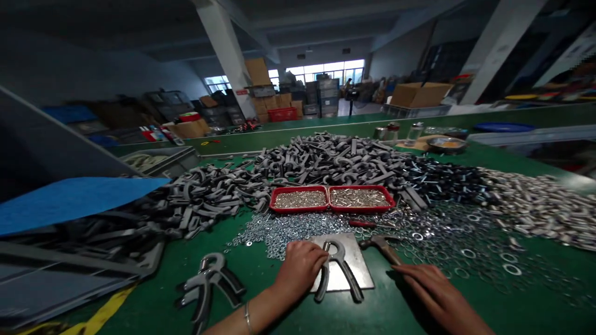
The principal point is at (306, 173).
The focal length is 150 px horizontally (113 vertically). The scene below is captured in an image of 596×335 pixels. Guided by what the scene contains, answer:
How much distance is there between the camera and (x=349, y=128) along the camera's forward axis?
153.0 centimetres

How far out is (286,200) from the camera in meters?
0.54

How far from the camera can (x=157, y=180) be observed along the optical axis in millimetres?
516

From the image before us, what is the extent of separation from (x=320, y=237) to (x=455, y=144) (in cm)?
99.1

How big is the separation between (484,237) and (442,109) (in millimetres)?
1753

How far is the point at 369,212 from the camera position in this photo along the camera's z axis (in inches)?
18.65

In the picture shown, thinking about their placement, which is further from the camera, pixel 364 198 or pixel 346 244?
pixel 364 198

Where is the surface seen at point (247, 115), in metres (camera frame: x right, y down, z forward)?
(-1.714, -2.235, 4.184)

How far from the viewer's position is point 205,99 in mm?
3603

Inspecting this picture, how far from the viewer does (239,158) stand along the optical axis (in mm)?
1016

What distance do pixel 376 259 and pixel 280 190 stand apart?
1.300ft

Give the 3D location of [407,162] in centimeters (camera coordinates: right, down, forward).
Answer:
(44.2, -6.1, 63.4)

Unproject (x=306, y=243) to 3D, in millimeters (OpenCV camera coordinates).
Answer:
(0, 223, 341)

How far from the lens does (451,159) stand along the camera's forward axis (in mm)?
739

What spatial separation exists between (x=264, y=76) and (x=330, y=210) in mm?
4155

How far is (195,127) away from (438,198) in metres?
2.10

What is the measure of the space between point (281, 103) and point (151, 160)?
11.523 ft

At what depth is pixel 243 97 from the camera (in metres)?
3.79

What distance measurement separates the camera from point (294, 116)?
3.62 meters
